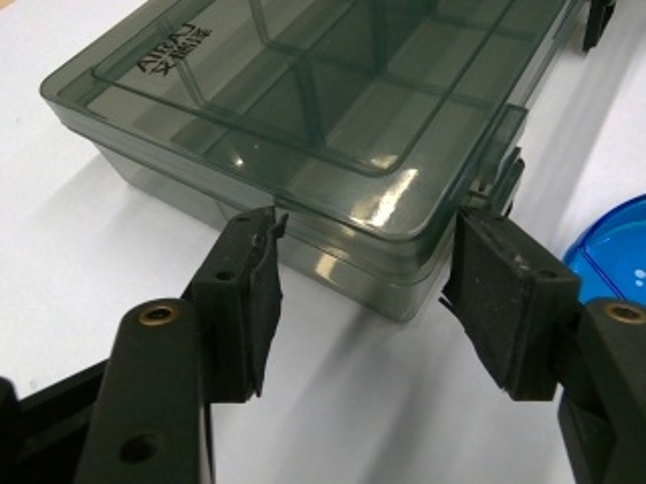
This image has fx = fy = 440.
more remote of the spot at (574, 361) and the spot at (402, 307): The spot at (402, 307).
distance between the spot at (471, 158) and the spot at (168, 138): 7.4 cm.
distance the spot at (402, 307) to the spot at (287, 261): 4.5 cm.
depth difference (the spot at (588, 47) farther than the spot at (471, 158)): 8.4 cm.
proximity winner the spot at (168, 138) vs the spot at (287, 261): The spot at (168, 138).
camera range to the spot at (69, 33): 25.2 cm.
